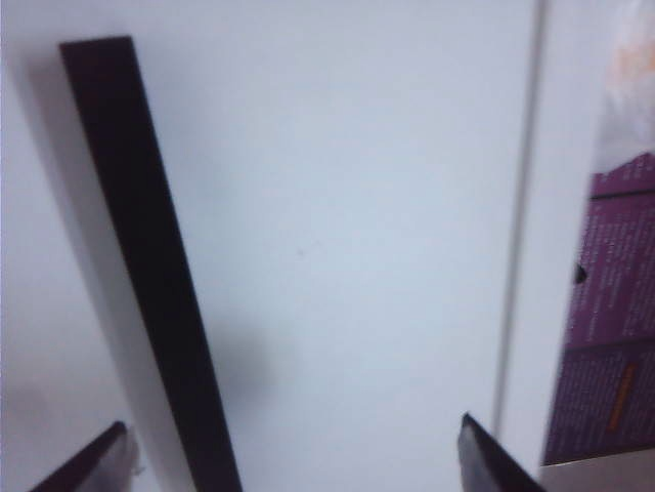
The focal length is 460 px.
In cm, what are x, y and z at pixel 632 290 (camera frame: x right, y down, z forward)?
(64.3, 9.4, 101.1)

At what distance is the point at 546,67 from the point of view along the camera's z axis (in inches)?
4.45

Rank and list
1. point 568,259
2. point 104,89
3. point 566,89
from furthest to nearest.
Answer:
1. point 568,259
2. point 566,89
3. point 104,89

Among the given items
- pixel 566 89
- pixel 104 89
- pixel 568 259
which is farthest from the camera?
pixel 568 259

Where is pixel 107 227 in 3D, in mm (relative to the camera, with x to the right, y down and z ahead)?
(-58, -5, 119)

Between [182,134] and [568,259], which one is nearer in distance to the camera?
[182,134]

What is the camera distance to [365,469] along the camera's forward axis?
17.1 centimetres

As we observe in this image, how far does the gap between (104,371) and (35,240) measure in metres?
0.044

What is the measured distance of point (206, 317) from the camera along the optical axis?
134mm

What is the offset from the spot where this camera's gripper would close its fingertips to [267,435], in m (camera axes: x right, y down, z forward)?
(-0.014, 0.026, 0.063)

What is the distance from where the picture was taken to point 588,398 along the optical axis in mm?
1134

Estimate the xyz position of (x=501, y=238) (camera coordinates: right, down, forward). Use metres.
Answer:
(0.048, -0.003, 0.134)

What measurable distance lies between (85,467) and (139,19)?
0.290 ft

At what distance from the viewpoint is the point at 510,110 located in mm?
117

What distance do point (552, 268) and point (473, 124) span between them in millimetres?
53

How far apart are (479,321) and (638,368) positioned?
47.53 inches

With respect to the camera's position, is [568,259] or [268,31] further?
[568,259]

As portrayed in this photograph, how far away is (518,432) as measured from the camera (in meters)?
0.171

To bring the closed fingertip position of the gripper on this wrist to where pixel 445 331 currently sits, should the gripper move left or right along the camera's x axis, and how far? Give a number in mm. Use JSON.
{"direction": "right", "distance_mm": 44}

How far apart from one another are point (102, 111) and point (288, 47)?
0.137ft

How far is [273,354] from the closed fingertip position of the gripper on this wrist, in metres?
0.049

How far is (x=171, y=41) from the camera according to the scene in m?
0.102

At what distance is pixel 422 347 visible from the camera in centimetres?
14.9

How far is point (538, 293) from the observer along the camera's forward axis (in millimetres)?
144

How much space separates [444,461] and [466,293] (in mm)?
74

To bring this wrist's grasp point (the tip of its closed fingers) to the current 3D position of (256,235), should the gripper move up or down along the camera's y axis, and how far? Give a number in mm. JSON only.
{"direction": "up", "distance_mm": 41}

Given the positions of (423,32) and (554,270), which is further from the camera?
(554,270)
